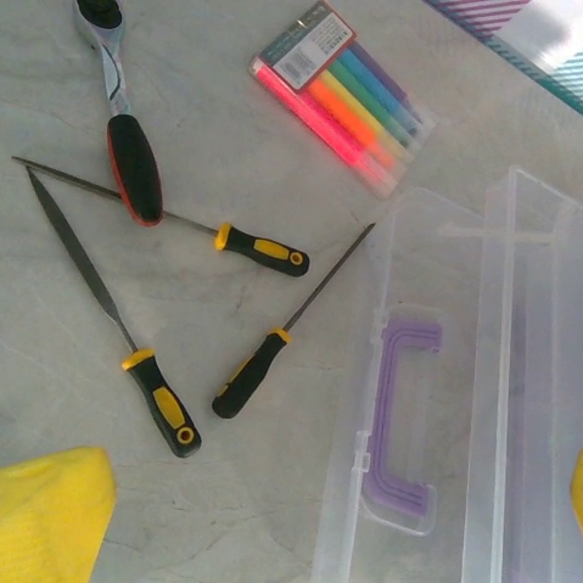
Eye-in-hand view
Question: how far left right up down to get on the ratchet wrench
No need to be exact. Don't use digits.
Answer: left: one hundred thirty-seven millimetres / up: ninety-three millimetres

Question: Tell me the along-axis distance from the gripper's tips to the ratchet wrench. No need to be exact. Don't use digits.
Answer: two hundred forty-four millimetres

